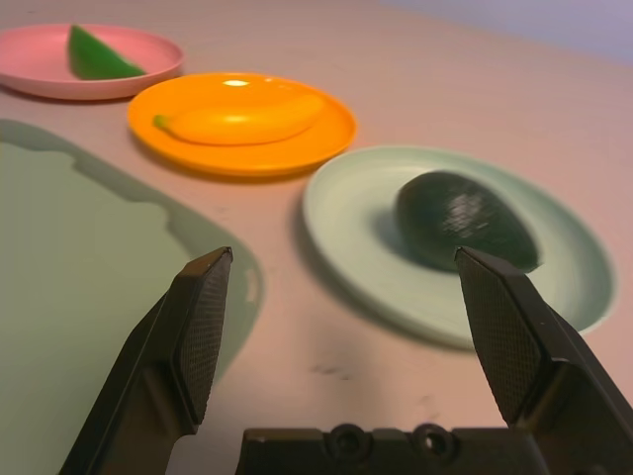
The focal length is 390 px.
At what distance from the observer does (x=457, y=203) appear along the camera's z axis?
0.725 feet

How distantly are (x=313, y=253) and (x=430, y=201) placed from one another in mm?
76

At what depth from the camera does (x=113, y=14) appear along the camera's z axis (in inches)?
22.35

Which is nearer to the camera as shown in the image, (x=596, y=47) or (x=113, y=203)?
(x=113, y=203)

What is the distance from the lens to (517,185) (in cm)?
30.2

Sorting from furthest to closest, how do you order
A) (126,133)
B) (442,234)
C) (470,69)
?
(470,69)
(126,133)
(442,234)

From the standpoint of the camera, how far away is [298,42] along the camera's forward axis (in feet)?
1.89

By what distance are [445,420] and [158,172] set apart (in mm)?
237

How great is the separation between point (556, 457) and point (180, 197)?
23.9 cm

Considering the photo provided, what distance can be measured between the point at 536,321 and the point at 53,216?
0.831 ft

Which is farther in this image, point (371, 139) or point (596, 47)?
point (596, 47)

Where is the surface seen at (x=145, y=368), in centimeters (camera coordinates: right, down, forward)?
(-3.2, 2.6, 7.6)

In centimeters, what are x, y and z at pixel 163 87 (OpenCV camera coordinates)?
(-13.3, -13.4, 34.8)

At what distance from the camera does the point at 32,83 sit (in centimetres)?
33.5

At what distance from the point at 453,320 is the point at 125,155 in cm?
25.4

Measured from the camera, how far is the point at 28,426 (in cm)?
14.5

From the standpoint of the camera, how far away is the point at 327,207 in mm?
262

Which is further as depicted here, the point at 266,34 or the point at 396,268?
the point at 266,34

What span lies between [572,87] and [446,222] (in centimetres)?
49.8

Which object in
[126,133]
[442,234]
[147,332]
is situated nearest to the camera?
[147,332]

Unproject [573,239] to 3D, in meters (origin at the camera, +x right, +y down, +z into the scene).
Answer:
(0.176, 0.002, 0.259)

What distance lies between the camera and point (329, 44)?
587mm

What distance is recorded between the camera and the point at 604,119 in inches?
18.93
